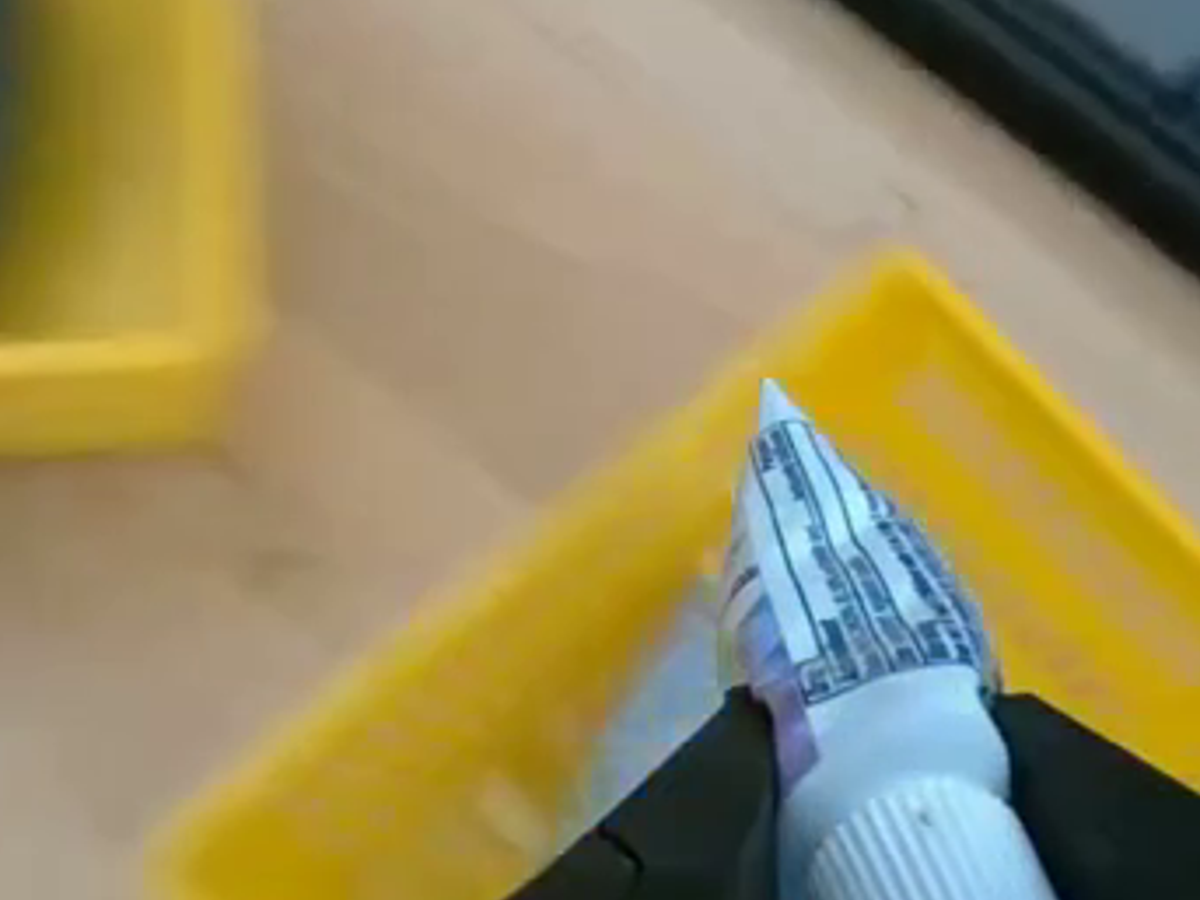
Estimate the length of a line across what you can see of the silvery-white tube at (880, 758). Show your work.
Actual size ~ 1.8 cm
Edge pixels: (780, 792), (997, 721)
Size in the image = sqrt((997 - 780)**2 + (792 - 721)**2) = 228 px
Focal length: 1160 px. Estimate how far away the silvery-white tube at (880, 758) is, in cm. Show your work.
Distance = focal length * actual size / size in the image = 1160 * 1.8 / 228 = 9.2 cm
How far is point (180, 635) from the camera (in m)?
0.20
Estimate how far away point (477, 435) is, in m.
0.23
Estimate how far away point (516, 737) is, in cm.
16.4
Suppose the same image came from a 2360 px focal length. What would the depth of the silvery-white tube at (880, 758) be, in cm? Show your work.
Distance = focal length * actual size / size in the image = 2360 * 1.8 / 228 = 18.6 cm
